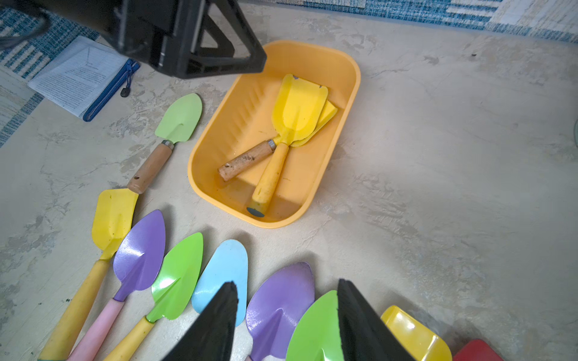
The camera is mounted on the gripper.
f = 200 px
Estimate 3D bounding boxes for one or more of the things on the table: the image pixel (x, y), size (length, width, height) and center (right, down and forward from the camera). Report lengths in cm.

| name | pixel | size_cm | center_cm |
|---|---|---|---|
| yellow plastic object | [113, 220] | [9.5, 6.1, 1.5] | [-27.0, 6.2, 31.0] |
| green trowel | [178, 123] | [19.1, 6.7, 3.1] | [-21.6, -7.0, 34.5] |

